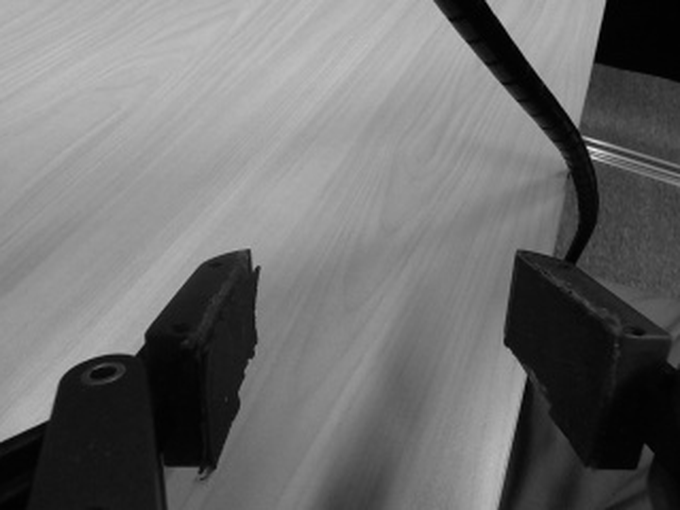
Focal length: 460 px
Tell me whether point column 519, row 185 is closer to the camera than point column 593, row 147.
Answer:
Yes.
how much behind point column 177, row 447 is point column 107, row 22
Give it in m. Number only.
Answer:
0.229
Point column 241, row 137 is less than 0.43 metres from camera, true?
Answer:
Yes.
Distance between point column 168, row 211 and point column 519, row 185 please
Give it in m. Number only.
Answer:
0.165
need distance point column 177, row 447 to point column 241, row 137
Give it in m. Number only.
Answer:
0.190
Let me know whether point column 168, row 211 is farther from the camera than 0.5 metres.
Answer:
No.
